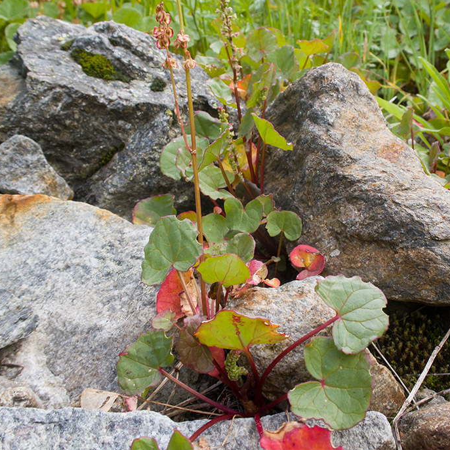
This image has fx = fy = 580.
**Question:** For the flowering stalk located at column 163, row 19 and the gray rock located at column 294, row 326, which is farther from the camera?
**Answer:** The gray rock.

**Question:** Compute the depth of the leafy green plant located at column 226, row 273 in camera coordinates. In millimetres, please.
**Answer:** About 229 mm.

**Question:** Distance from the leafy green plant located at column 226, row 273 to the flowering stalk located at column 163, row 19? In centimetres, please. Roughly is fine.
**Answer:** About 10 cm.

